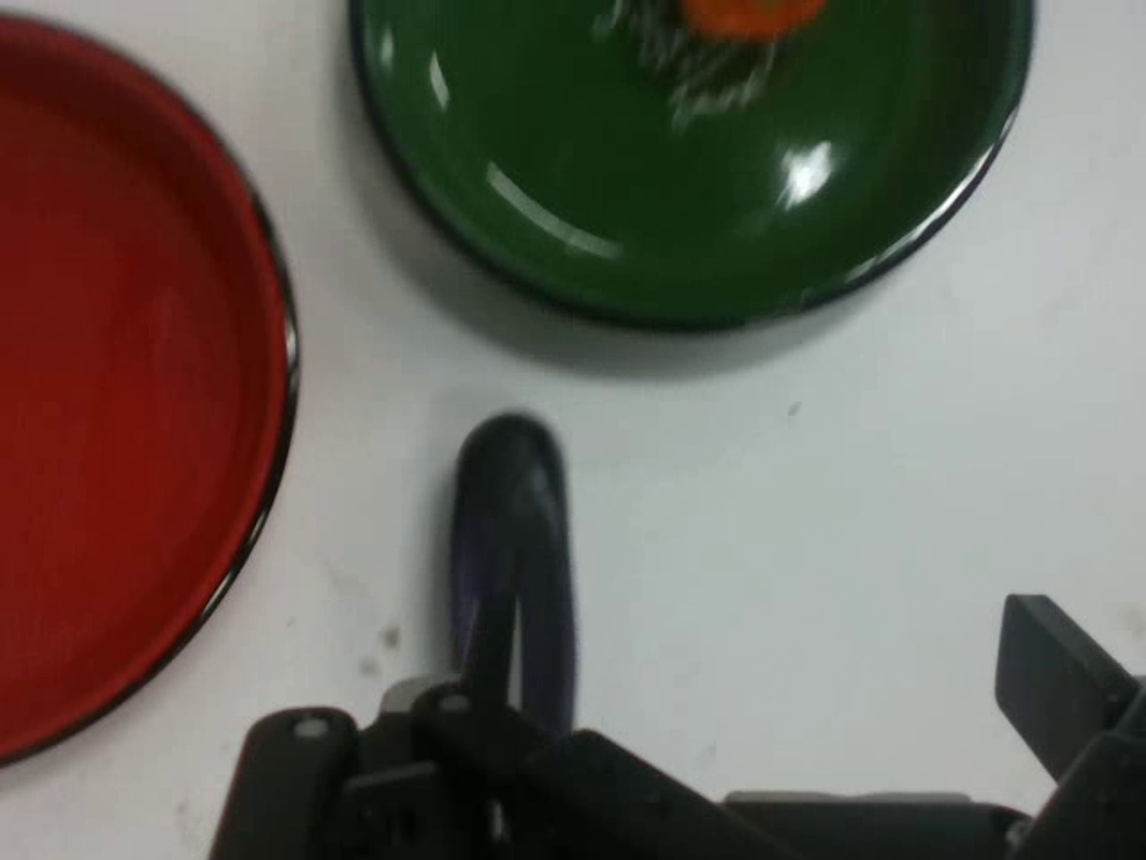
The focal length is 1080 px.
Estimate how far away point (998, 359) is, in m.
0.37
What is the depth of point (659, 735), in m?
0.35
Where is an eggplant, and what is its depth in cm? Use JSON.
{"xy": [513, 556], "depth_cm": 31.4}
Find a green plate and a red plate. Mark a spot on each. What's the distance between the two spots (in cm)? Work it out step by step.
Green plate: pixel (538, 196), depth ≈ 36.7 cm
Red plate: pixel (108, 412), depth ≈ 35.8 cm
Difference across the image ≈ 15.8 cm
Depth difference = 36.7 - 35.8 = 0.9 cm
Distance = √(difference across the image² + depth difference²) = √(15.8² + 0.9²) = 15.8 cm
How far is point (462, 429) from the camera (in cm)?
36.4
